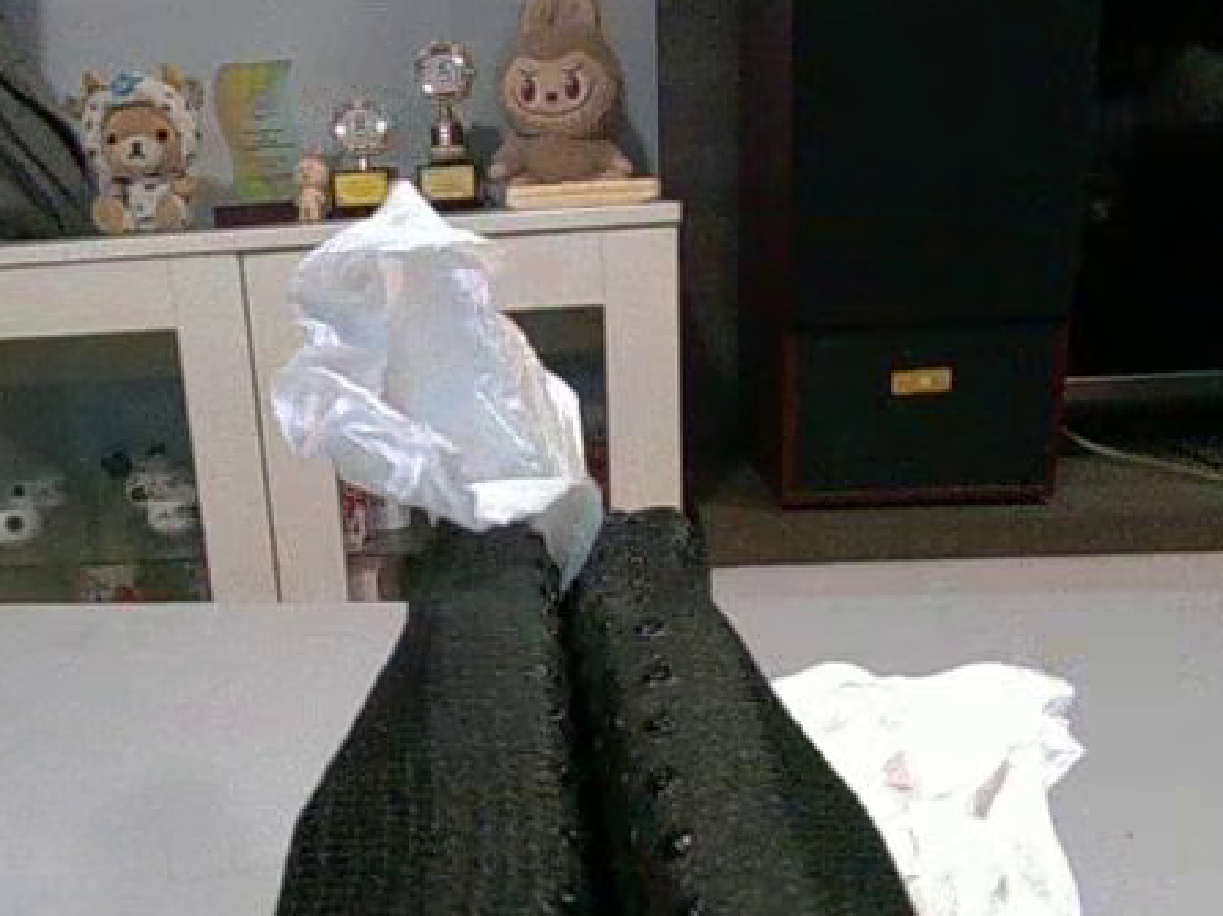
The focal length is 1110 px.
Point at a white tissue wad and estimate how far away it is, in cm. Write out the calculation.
Location: (429, 399)
Opposite edges: (291, 282), (583, 451)
Size in the image = √((583 − 291)² + (451 − 282)²) = 337 px
Actual size ≈ 3.1 cm
Depth = focal length × actual size ÷ size in the image = 1110 × 3.1 ÷ 337 = 10.2 cm
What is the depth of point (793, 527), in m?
0.948
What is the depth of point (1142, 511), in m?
0.904
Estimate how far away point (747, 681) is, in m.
0.072
